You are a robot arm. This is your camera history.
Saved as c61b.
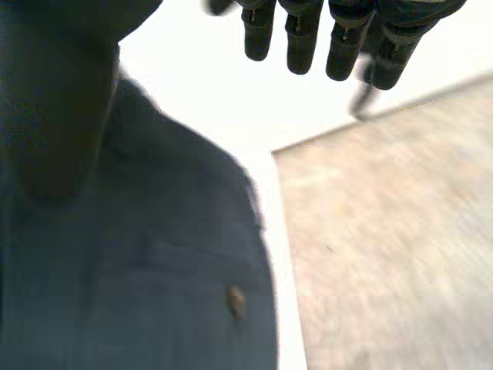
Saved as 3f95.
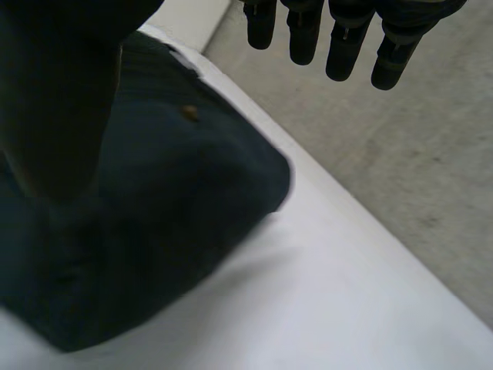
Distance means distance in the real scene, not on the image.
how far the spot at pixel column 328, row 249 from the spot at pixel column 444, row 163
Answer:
about 372 mm
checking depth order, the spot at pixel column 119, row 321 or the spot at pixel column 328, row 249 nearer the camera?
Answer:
the spot at pixel column 119, row 321
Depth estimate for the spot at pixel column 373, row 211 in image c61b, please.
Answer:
about 718 mm
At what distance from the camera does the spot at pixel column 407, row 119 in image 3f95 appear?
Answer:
about 621 mm
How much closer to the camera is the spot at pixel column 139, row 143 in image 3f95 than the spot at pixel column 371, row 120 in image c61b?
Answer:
676 mm
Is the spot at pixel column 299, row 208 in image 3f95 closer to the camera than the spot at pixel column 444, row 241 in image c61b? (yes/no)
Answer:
yes
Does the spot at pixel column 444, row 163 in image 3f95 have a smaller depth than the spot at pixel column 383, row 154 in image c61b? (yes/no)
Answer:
yes
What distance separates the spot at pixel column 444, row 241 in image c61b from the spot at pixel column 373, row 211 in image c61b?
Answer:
about 154 mm
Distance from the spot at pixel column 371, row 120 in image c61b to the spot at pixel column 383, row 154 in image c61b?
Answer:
about 130 mm
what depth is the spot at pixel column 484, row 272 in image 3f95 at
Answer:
about 547 mm
